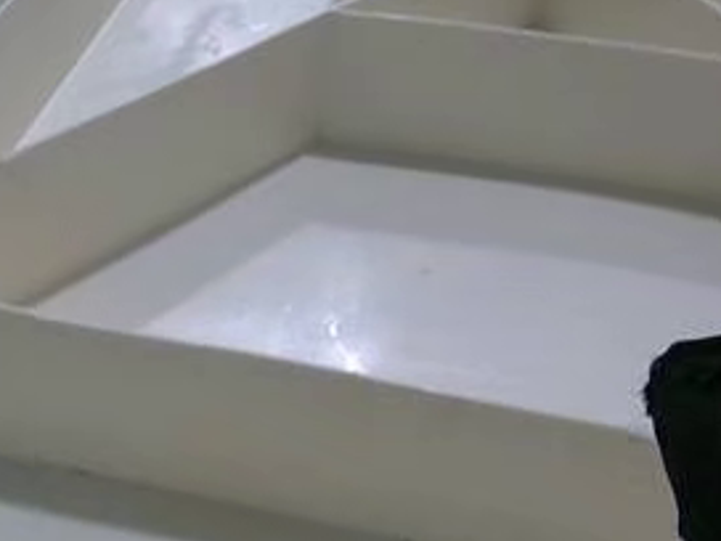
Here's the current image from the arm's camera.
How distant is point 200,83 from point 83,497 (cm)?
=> 8.3 centimeters.
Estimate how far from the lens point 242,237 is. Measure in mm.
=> 211 millimeters.
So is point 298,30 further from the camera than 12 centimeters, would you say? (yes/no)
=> Yes.
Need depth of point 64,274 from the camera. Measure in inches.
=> 7.6 inches.
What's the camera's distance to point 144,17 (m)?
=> 0.275 meters.
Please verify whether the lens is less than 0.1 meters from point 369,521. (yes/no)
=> No.
